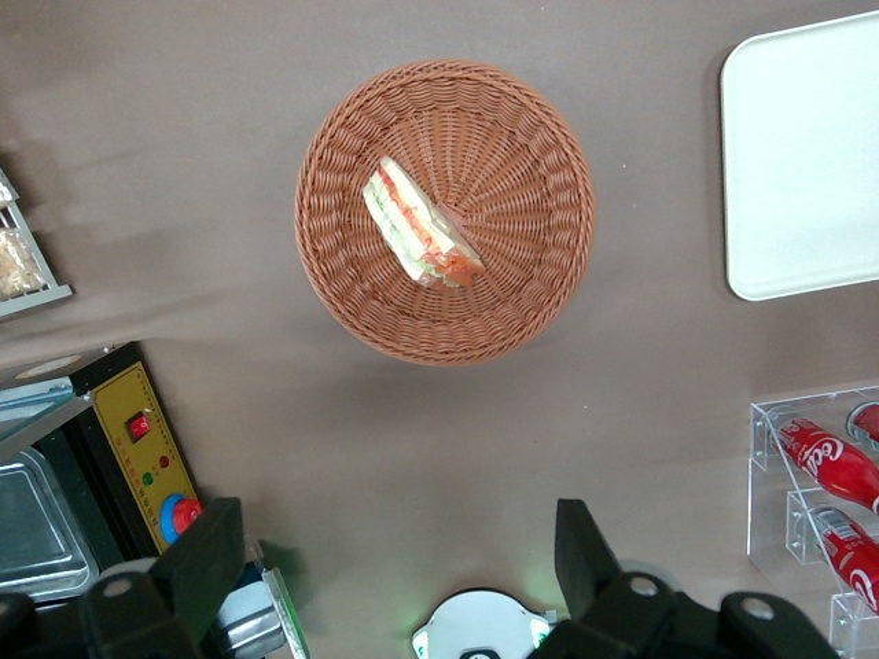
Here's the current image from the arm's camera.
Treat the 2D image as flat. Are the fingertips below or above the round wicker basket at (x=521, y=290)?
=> In the 2D image, the fingertips are below the round wicker basket at (x=521, y=290).
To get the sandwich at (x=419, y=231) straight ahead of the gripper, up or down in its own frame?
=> Move the gripper up.
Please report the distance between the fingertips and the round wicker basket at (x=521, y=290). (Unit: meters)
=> Distance is 0.438m.
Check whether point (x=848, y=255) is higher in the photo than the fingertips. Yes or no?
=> Yes.
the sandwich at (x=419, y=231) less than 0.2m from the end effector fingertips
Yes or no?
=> no
